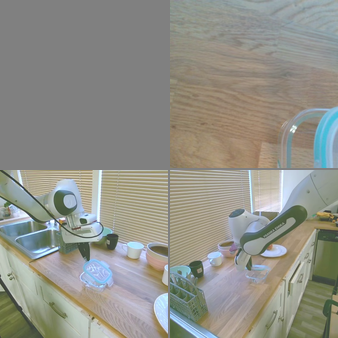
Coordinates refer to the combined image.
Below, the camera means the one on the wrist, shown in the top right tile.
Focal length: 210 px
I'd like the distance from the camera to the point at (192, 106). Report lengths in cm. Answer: Roughly 22.2cm.
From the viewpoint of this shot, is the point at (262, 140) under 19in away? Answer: yes
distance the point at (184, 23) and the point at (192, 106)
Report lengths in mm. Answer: Approximately 88mm.
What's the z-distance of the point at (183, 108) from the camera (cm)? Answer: 21.9cm.
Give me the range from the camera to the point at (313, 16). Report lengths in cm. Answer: Somewhere near 26.8cm.
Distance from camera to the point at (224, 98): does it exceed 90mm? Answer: yes
